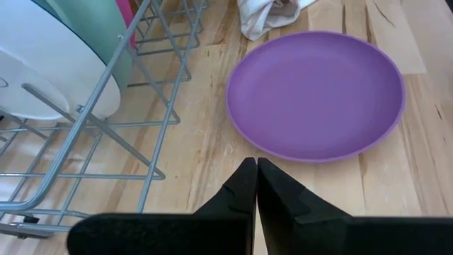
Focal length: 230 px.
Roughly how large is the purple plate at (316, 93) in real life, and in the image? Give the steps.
Real size ≈ 19.4 cm
Opposite edges: (226, 97), (405, 97)
Size in the image = 405 − 226 = 179 px
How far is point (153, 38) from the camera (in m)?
0.442
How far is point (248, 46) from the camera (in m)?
0.371
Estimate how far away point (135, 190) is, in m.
0.277
